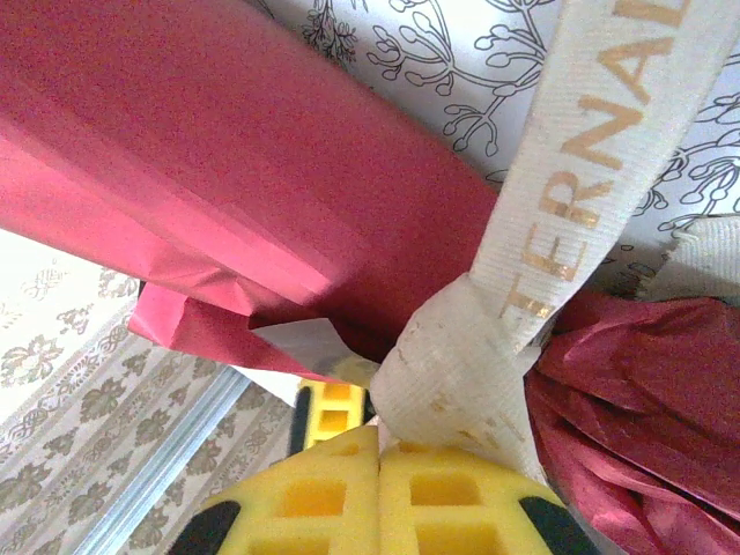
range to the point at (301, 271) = 9.6 cm
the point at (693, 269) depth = 11.2 cm
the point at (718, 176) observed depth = 9.2 cm
